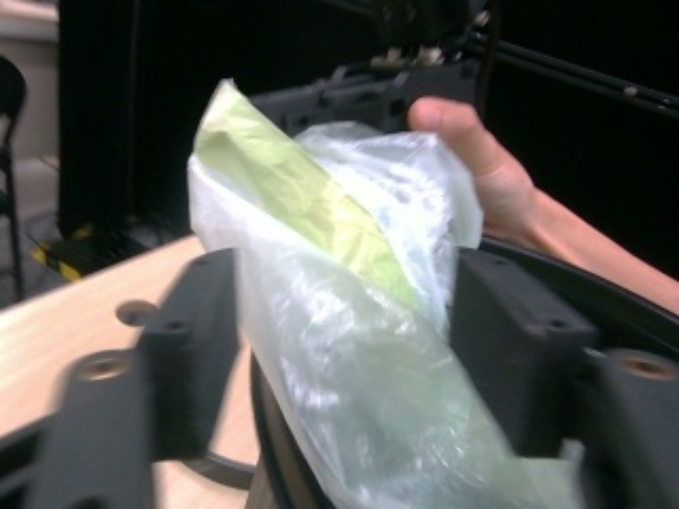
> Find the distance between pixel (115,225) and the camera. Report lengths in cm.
about 152.6 cm
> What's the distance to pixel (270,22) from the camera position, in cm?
about 124.8 cm
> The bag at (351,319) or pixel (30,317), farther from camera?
pixel (30,317)
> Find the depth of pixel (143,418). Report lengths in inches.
about 2.2 in
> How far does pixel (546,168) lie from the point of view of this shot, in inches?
about 43.5 in
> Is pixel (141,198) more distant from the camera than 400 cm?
no
